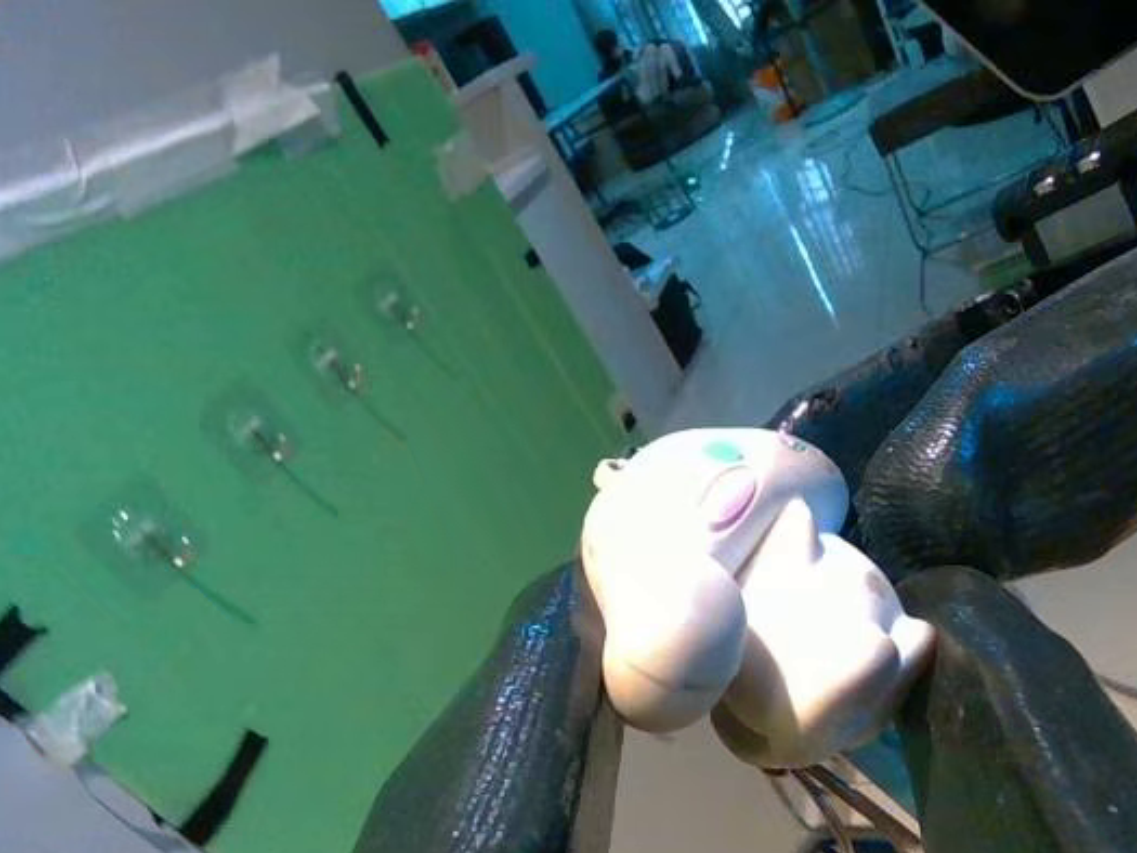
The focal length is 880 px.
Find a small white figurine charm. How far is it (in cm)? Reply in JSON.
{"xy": [743, 615], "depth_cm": 7.8}
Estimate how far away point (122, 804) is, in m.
0.384
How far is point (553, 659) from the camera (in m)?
0.073
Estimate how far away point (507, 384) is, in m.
0.720
